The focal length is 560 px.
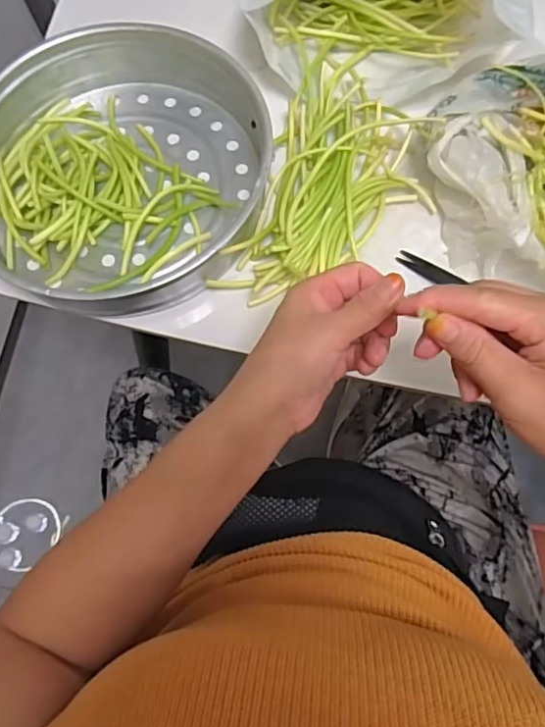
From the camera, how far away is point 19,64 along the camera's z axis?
1.532 feet

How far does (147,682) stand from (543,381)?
22.8 centimetres

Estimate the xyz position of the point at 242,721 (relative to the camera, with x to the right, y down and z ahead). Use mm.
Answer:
(-12, 144, 231)

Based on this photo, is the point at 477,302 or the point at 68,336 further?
the point at 68,336

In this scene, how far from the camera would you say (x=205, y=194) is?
1.614ft

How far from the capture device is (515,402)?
27.5 cm

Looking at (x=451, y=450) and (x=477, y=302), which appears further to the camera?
(x=451, y=450)

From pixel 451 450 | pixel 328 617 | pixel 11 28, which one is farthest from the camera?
pixel 11 28

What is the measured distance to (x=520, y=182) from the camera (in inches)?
17.11

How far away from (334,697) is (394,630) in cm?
5.6

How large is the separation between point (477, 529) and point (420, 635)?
0.906 feet

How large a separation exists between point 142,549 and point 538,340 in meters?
0.238

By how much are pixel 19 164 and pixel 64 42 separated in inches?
4.41

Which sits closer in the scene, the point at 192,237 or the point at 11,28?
the point at 192,237

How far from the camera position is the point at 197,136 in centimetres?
51.9

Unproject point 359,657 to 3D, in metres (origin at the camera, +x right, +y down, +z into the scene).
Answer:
(0.041, 0.137, 0.269)

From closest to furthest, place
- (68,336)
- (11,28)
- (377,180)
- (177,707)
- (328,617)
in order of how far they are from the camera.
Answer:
(177,707), (328,617), (377,180), (11,28), (68,336)

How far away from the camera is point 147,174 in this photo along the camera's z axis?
505mm

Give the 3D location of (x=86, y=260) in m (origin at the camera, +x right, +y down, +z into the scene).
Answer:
(-0.162, -0.091, 0.483)

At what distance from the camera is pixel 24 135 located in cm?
50.2

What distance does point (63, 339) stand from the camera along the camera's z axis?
4.086ft

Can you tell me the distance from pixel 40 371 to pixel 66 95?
0.815 metres

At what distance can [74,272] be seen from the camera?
479mm
